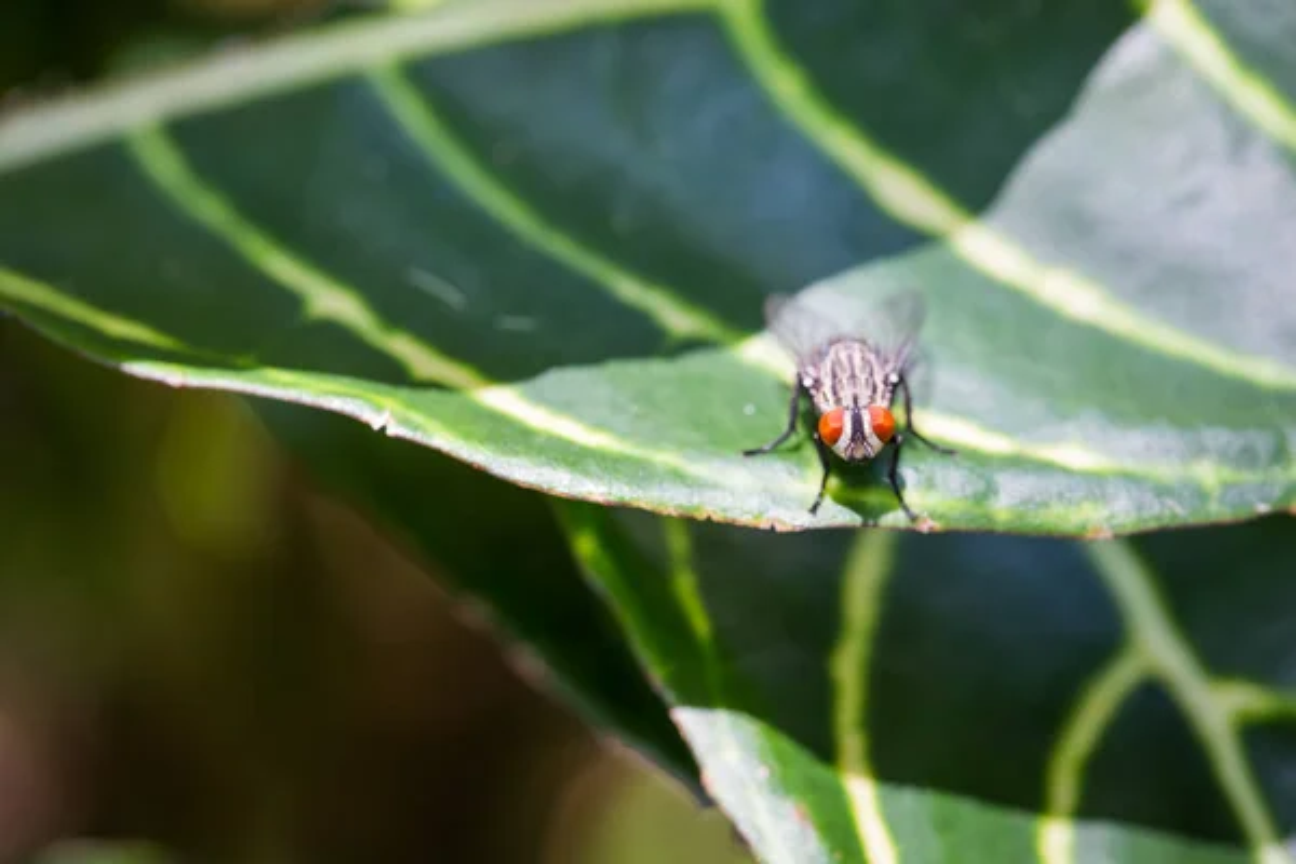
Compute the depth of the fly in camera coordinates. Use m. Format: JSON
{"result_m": 0.098}
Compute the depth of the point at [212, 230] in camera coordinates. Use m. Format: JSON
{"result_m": 0.097}
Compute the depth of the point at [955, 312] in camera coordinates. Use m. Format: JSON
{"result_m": 0.094}
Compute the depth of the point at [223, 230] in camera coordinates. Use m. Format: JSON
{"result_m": 0.097}
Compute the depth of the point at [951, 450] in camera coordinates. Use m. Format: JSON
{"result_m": 0.088}
